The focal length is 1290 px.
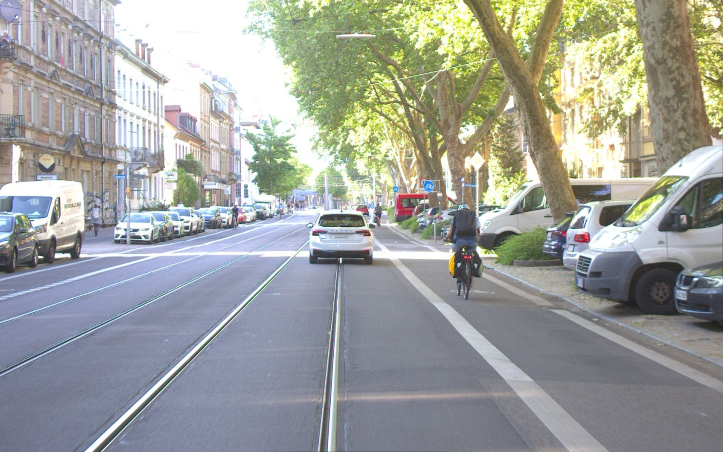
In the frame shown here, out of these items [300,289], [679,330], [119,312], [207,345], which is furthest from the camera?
[300,289]

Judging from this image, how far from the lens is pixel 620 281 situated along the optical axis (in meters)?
18.3

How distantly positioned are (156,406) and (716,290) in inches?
330

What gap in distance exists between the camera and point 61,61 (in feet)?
220

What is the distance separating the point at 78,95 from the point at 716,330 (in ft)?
195

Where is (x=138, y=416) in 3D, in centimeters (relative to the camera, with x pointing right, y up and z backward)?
(-164, -144, -957)

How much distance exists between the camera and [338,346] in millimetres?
14172

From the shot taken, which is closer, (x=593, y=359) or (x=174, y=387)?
(x=174, y=387)

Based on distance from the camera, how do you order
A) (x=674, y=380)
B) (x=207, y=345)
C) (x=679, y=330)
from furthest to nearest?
1. (x=679, y=330)
2. (x=207, y=345)
3. (x=674, y=380)

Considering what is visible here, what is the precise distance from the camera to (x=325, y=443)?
844 cm

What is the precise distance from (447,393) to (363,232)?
23.1 metres

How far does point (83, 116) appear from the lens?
72.7 m

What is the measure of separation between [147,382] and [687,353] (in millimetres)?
6440

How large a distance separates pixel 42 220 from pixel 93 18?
39.9 m

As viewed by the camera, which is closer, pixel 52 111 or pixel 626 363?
pixel 626 363

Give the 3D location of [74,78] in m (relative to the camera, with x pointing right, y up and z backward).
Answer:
(-15.54, 7.73, -70.45)

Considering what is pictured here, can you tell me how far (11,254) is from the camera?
33.7 m

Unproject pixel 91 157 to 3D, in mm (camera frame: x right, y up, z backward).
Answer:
(-15473, 3653, -74587)

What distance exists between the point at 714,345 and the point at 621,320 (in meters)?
3.58

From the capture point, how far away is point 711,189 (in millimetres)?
18239

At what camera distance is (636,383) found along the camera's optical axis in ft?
38.0

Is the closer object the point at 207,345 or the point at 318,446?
the point at 318,446

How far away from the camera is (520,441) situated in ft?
28.0
